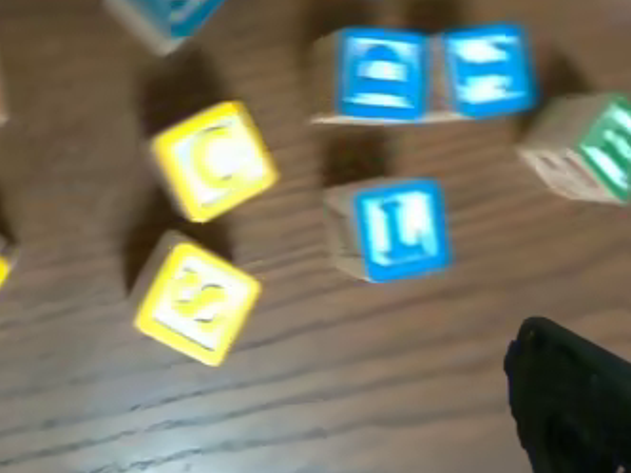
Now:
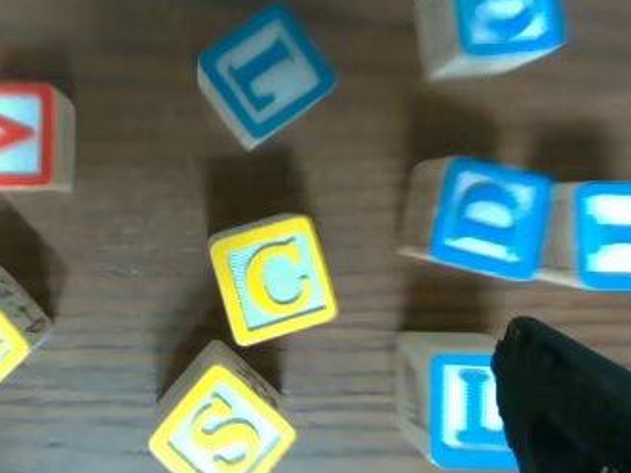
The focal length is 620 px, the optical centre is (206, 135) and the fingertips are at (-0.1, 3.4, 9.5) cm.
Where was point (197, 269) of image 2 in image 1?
[139, 172]
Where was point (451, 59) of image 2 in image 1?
out of view
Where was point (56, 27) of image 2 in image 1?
out of view
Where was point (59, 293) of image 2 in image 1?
[17, 220]
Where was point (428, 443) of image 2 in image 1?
[363, 266]
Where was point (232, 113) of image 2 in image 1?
[147, 22]
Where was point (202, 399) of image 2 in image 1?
[174, 275]
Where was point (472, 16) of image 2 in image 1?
out of view
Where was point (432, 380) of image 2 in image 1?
[357, 216]
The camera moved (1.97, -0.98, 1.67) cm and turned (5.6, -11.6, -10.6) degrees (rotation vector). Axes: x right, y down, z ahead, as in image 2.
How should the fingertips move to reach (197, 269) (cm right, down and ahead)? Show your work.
Match in image 1: (139, 172)
Lens distortion: small
Without the rotation = (139, 172) rotated by (-5.6, 11.6, 10.6) degrees = (253, 232)
Parallax in x = 253 - 197 = 56 px
Pixels from centre = 253 - 206 = 47 px
Depth = (focal length * move right - pixels from centre * move ahead) / parallax = (620 * 1.97 - 47 * 1.67) / 56 = (1221.4 - 78.49) / 56 = 1142.91 / 56 = 20.4 cm
Right of the camera = (x - centre x) * depth / focal length = (197 - 206) * 20.4 / 620 = -0.3 cm
Down from the camera = (y - centre y) * depth / focal length = (269 - 135) * 20.4 / 620 = 4.4 cm
Offset = (right, down, depth) - fingertips = (-0.3, 4.4, 20.4) - (-0.1, 3.4, 9.5) = (-0.2, 1.0, 10.9) cm
Is that point where the fingertips would close? no
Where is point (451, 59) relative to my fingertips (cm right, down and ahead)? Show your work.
Match in image 1: out of view, so can't triangulate
Depth ~ 18.8 cm
Right of the camera = (x - centre x) * depth / focal length = (451 - 206) * 18.8 / 620 = 7.4 cm
Down from the camera = (y - centre y) * depth / focal length = (59 - 135) * 18.8 / 620 = -2.3 cm
Offset = (right, down, depth) - fingertips = (7.4, -2.3, 18.8) - (-0.1, 3.4, 9.5) = (7.5, -5.7, 9.3) cm
Is that point where the fingertips would close? no
